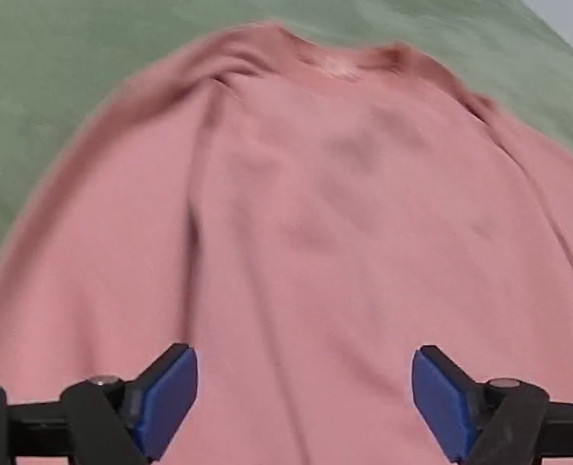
### Seen from the camera, which is farther off, the surface at (247, 318) or the surface at (304, 4)?
the surface at (304, 4)

### What's the z-distance of the surface at (17, 387) from the camera?
~23.8 cm

### Which is nearer to the camera, would you say: the surface at (167, 253) or the surface at (218, 41)?
the surface at (167, 253)

### From the camera, how far is the surface at (233, 443)?
~24.4 cm

### I want to know how far the surface at (17, 387) is from the surface at (247, 318).
~12.7 cm

### Does the surface at (379, 325) sit beyond the 20 cm mark from the camera? Return a boolean.
true

